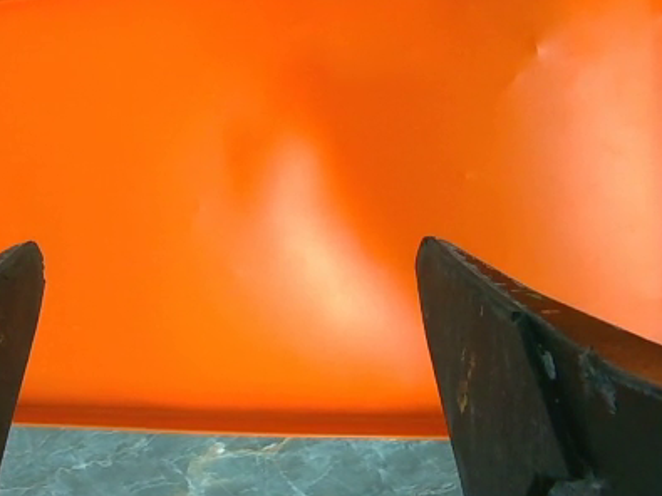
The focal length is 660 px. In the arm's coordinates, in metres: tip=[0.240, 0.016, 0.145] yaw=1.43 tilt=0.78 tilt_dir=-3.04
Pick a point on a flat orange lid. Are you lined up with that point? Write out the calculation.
Flat orange lid: at (327, 170)
Spot straight below the gripper: (309, 176)
Offset right in the picture ~ 0.008 m
Offset up in the picture ~ 0.003 m
Picture right, in the arm's axes = (cos(yaw), sin(yaw)) = (cos(1.43), sin(1.43)) = (0.140, 0.990)
Picture up, in the arm's axes = (-sin(yaw), cos(yaw)) = (-0.990, 0.140)
Move = offset right * picture right + offset up * picture up = 0.008 * (0.140, 0.990) + 0.003 * (-0.990, 0.140) = (-0.002, 0.008) m
Target = tip + move = (0.240, 0.016) + (-0.002, 0.008) = (0.238, 0.024) m
Distance to move = sqrt((-0.002)**2 + 0.008**2) = 0.008 m
Lined up (within 0.02 m)? 0.008 < 0.02, so yes
